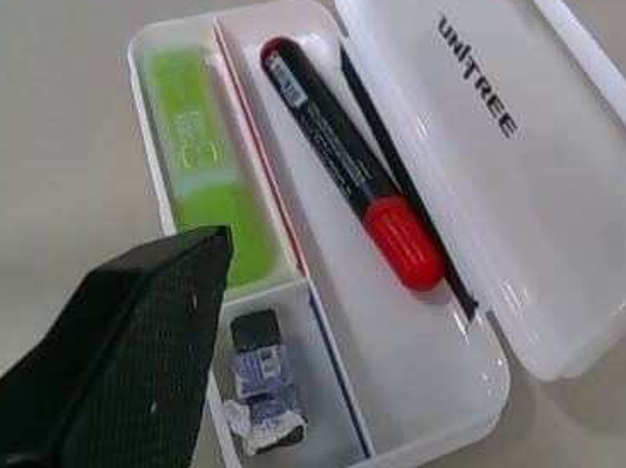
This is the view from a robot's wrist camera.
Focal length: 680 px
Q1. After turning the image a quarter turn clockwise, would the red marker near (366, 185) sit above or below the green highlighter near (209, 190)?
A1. below

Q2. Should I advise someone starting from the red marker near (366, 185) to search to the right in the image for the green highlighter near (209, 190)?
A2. no

